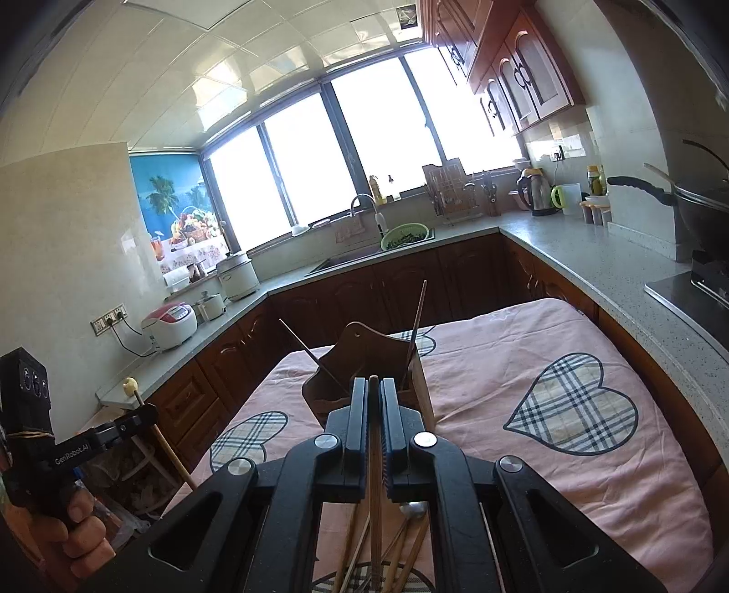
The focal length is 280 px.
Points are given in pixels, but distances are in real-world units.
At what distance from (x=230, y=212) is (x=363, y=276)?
1.71m

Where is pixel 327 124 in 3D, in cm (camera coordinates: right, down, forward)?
(-34.3, -152.7, 188.4)

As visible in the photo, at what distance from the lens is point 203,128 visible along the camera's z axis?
1743 mm

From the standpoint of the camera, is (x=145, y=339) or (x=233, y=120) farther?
(x=233, y=120)

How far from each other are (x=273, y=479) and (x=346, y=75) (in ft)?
8.35

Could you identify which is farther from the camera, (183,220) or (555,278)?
(183,220)

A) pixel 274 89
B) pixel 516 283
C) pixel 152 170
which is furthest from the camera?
pixel 274 89

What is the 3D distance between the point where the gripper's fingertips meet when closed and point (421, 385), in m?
0.24

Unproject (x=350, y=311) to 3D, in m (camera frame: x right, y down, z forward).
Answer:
(-0.116, -0.007, 1.668)

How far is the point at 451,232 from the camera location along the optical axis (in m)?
1.48

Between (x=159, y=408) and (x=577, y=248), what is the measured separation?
1613 mm

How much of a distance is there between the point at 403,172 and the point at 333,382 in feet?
6.46

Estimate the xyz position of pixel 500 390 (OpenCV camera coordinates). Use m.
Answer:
(0.209, 0.123, 0.402)

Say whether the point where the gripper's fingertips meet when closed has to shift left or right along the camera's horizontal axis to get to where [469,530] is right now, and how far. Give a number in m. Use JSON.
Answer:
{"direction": "right", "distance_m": 0.020}

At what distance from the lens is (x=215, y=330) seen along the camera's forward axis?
1277 mm

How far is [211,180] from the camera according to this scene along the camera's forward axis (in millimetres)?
2173

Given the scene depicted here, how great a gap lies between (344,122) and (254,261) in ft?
4.68

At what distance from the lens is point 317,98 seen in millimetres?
1791

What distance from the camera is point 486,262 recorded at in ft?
4.52

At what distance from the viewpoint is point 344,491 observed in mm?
66

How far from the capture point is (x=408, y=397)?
31.5cm

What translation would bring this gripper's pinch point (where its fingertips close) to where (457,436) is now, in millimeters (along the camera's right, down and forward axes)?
(123, 138, 228)

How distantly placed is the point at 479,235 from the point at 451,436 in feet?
3.98

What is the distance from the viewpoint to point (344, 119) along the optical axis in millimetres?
1838

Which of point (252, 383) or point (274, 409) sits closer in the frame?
point (274, 409)

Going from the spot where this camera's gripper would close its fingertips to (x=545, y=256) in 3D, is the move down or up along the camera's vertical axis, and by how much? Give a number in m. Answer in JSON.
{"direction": "up", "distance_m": 0.209}

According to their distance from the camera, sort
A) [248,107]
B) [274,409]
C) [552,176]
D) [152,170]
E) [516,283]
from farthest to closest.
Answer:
[248,107] > [152,170] > [552,176] > [516,283] > [274,409]
